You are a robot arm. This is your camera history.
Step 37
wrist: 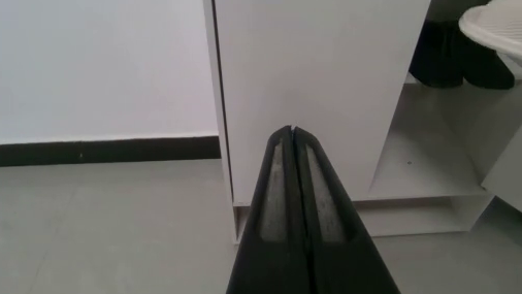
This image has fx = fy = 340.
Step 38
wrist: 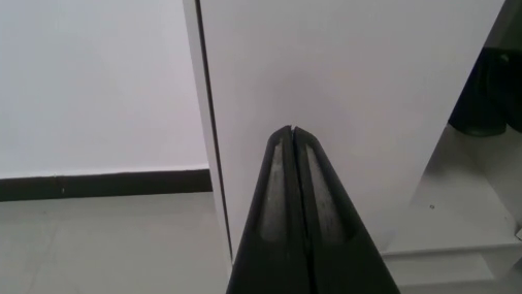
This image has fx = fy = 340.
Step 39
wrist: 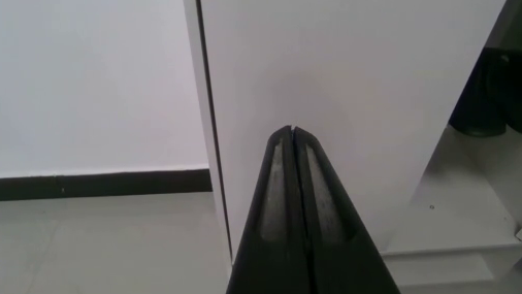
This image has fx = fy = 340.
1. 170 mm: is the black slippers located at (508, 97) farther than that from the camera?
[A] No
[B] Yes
[B] Yes
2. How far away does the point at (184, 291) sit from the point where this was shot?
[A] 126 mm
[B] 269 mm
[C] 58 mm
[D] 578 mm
[D] 578 mm
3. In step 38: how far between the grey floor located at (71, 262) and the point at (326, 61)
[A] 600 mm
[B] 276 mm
[A] 600 mm
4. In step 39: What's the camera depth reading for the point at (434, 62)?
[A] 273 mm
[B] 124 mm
[A] 273 mm
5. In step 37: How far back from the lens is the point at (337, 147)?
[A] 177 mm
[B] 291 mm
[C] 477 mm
[C] 477 mm
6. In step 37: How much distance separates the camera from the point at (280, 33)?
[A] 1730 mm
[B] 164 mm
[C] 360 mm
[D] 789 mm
[C] 360 mm
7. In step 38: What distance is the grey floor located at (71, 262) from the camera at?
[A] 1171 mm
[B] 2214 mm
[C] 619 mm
[C] 619 mm
